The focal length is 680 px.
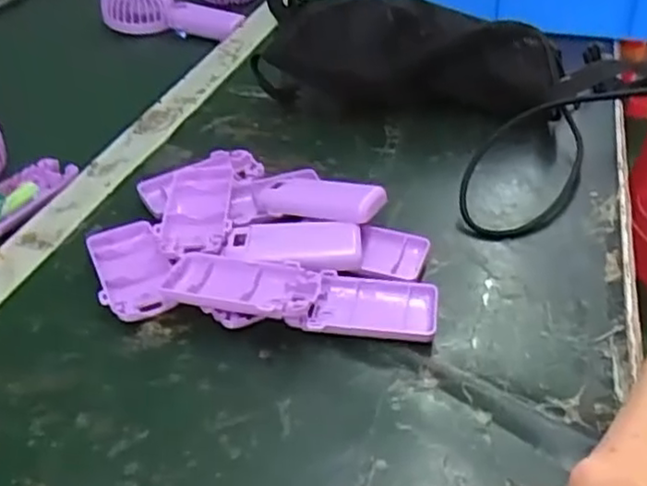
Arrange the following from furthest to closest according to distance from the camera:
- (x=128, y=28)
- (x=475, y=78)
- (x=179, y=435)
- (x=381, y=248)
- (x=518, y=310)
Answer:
(x=128, y=28) → (x=475, y=78) → (x=381, y=248) → (x=518, y=310) → (x=179, y=435)

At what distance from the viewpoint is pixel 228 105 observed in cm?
68.7

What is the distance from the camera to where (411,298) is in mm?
429

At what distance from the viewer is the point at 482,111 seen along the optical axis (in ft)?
2.014

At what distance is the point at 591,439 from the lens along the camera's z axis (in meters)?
0.347

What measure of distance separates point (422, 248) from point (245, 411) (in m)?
0.170

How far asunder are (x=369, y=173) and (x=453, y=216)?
0.090 meters

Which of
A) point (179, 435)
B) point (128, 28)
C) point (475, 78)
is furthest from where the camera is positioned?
point (128, 28)

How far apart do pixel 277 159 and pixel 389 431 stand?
31.7 centimetres

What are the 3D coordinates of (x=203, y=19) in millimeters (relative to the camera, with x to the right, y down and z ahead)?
(-157, -292, 887)

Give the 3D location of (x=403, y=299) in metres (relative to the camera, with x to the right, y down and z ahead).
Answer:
(0.051, 0.036, 0.430)

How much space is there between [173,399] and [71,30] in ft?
2.338

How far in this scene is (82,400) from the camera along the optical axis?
39.2 cm

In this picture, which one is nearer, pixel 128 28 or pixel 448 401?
pixel 448 401

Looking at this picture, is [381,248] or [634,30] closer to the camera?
[381,248]

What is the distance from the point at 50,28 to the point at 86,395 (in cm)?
70.6

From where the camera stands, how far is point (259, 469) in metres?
0.352

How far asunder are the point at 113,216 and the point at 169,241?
0.095 m

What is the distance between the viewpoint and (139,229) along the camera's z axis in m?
0.503

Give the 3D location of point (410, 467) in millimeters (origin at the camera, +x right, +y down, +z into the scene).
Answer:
(44, 114, 346)

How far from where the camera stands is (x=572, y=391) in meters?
0.376

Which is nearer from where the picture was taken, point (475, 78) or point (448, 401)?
point (448, 401)

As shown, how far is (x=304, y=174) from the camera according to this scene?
53.5 cm
